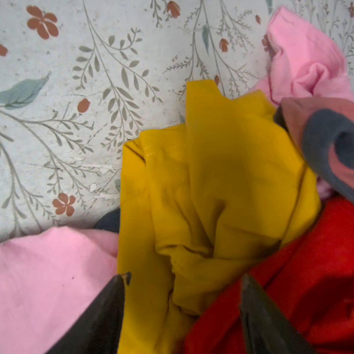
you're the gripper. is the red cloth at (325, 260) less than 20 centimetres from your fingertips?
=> Yep.
